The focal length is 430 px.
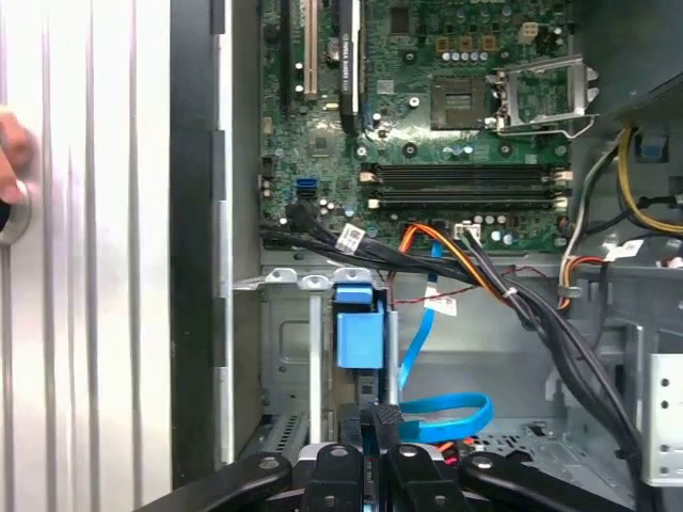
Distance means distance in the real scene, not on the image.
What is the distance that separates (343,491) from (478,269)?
21.9 cm

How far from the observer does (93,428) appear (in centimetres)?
37.6

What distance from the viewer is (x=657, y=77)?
24.3 centimetres

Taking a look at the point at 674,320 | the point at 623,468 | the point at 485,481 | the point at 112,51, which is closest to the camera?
the point at 485,481

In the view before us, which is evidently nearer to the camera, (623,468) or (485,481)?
(485,481)

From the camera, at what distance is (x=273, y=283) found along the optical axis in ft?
0.666

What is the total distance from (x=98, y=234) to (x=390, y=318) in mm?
293

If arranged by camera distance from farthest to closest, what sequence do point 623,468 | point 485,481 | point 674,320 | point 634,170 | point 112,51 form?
point 112,51
point 634,170
point 623,468
point 674,320
point 485,481

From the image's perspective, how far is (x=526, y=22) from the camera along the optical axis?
33.1cm

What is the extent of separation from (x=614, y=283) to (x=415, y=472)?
23.3cm

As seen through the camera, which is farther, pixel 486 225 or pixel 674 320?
pixel 486 225

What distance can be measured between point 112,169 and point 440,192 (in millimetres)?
283

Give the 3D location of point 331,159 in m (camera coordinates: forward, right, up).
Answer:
(0.341, -0.006, 0.082)

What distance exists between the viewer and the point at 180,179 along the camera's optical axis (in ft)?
0.615

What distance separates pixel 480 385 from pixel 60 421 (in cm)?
37.2

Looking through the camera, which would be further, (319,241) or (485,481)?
(319,241)

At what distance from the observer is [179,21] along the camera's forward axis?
187 millimetres

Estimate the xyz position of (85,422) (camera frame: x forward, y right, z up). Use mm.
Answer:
(374, -226, -145)

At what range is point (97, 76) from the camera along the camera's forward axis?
37.2 cm

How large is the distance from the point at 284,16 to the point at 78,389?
1.205ft

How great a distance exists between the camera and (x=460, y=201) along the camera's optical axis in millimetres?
326

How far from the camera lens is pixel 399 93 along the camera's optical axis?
33.8cm

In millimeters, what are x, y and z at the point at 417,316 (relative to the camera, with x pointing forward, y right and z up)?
(354, 66, -46)
